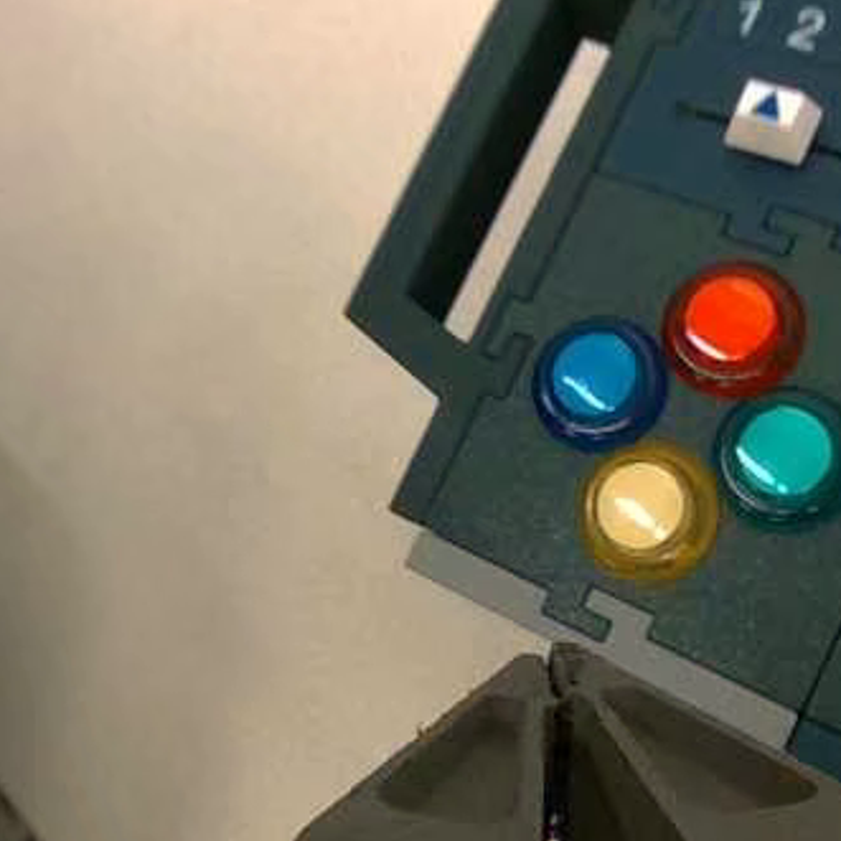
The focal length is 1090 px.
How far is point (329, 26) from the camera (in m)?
0.410
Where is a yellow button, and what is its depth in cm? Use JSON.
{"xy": [651, 511], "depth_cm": 24.1}
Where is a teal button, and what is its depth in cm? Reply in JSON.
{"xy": [786, 456], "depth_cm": 23.4}
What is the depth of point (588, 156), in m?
0.271
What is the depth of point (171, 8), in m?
0.436
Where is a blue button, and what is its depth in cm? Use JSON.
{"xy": [598, 382], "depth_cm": 25.1}
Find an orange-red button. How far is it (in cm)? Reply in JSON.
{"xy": [733, 329], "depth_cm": 24.3}
